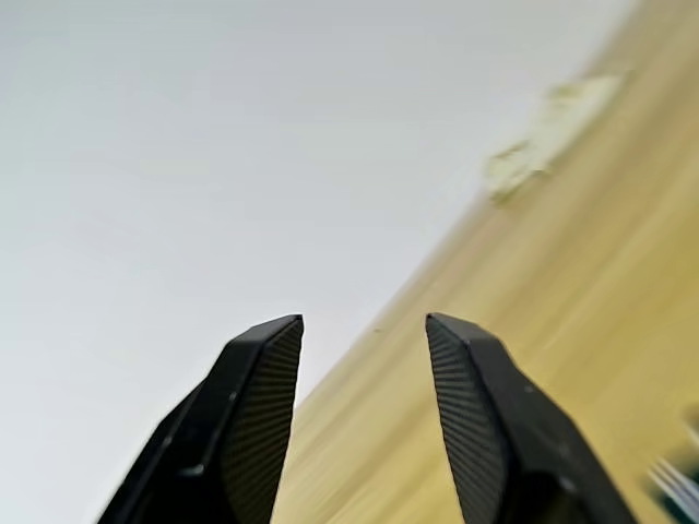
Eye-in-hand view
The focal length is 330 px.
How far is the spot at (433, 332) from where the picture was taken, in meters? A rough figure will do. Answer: It's roughly 0.09 meters from the lens.
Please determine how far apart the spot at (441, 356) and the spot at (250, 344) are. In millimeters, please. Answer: About 46 millimeters apart.
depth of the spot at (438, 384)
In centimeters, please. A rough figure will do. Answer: It's roughly 9 centimeters from the lens.
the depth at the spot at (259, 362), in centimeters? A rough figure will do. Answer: Looks like 7 centimeters.
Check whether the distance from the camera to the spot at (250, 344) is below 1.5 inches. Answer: no
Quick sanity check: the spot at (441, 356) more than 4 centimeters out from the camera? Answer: yes
